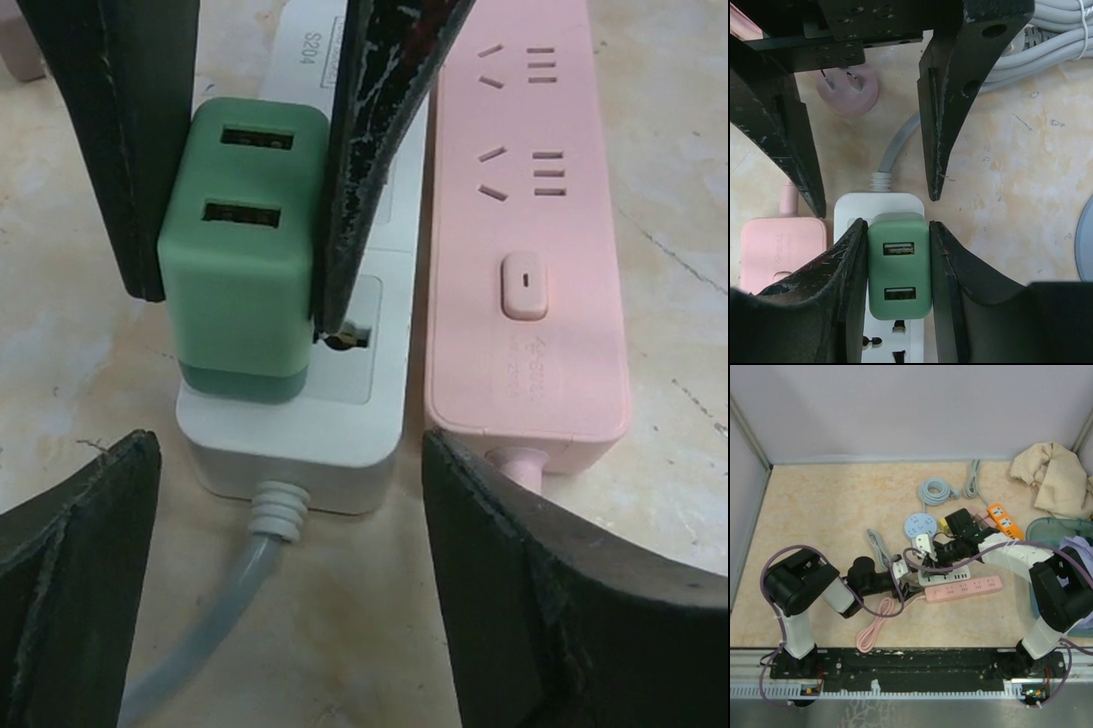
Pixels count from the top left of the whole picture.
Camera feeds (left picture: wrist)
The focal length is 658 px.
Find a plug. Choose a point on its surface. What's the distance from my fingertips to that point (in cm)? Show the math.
Where the fingertips would meet: at (288, 449), depth ≈ 14.9 cm
Plug: at (241, 258), depth ≈ 10.0 cm
Ahead = object depth − fingertip depth = 10.0 − 14.9 = -4.9 cm
Right of the fingertips ≈ -0.7 cm
Down from the fingertips ≈ -3.5 cm
Straight-line distance = √(ahead² + right² + down²) = √((-4.9)² + (-0.7)² + (-3.5)²) = 6.1 cm
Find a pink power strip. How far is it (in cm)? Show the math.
Pixel: (530, 230)
Opposite edges: (431, 246), (615, 246)
Size in pixels = 615 − 431 = 184 px
True size ≈ 4.4 cm
Distance = focal length × true size / size in pixels = 658 × 4.4 / 184 = 15.7 cm
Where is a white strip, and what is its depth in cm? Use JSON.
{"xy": [302, 427], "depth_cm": 13.6}
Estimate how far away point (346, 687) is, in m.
0.145
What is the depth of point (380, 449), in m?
0.134
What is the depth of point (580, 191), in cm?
16.6
